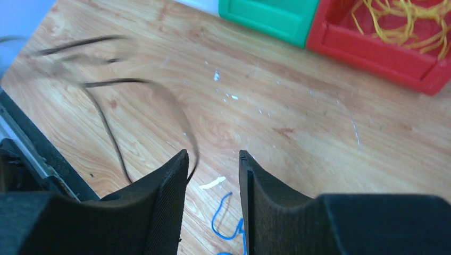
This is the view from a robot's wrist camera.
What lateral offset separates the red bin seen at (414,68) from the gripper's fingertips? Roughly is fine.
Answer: right by 16 cm
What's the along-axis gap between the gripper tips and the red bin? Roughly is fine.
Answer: 8 cm
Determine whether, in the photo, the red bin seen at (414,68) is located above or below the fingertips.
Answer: above
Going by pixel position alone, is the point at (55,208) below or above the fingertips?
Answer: below
